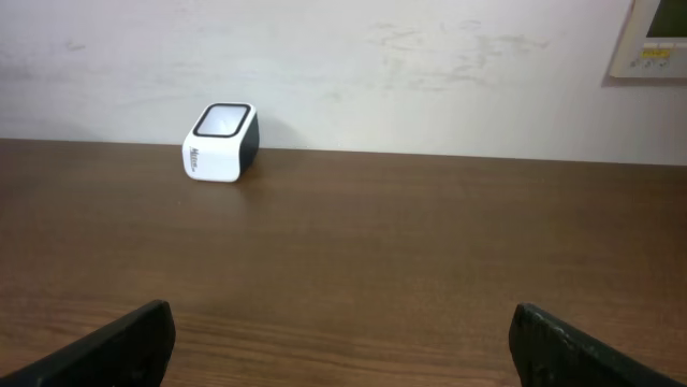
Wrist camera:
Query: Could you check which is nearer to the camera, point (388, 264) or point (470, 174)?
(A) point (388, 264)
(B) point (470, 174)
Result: A
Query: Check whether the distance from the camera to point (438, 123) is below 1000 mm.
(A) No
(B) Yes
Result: B
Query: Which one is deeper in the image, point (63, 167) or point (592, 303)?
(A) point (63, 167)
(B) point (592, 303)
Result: A
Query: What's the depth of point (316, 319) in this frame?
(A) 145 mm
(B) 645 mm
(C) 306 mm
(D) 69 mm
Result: C
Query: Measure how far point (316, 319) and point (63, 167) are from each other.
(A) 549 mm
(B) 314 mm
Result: A
